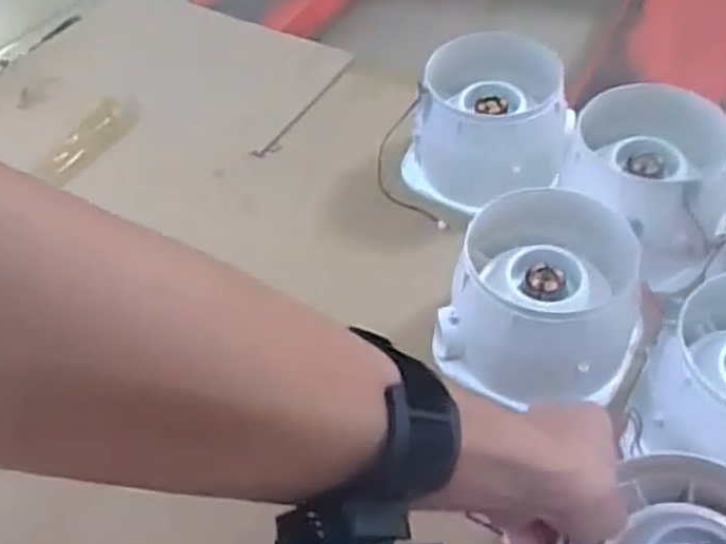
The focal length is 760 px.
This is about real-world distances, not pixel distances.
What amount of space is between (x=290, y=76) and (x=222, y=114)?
8.4 centimetres

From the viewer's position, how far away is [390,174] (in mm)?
693

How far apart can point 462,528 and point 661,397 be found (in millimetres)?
146

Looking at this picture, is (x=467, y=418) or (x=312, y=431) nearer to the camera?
(x=312, y=431)

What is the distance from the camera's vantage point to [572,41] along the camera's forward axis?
40.35 inches

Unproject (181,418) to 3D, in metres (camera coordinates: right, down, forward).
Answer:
(-0.046, 0.037, 0.192)

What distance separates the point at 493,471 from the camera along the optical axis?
28.9cm

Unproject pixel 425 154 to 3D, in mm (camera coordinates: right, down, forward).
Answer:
(54, -102, 653)

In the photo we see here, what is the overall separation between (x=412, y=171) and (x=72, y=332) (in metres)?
0.53

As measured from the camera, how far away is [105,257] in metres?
0.17

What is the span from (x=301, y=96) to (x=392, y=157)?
0.14m

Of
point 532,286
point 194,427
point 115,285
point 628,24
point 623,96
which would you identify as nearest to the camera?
point 115,285

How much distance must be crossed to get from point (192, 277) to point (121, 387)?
0.03m

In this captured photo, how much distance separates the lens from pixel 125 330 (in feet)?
0.56

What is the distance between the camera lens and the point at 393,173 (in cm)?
69.4

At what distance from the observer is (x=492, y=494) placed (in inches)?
11.70

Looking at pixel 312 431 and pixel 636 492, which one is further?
pixel 636 492

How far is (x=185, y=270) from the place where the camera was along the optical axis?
183 millimetres

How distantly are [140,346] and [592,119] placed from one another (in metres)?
0.51

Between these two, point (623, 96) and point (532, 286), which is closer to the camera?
point (532, 286)

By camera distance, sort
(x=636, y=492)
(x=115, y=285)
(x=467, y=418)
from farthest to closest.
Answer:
(x=636, y=492) > (x=467, y=418) > (x=115, y=285)

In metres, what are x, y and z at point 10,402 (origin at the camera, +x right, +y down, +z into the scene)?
(-0.079, 0.029, 0.171)

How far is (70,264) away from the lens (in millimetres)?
167
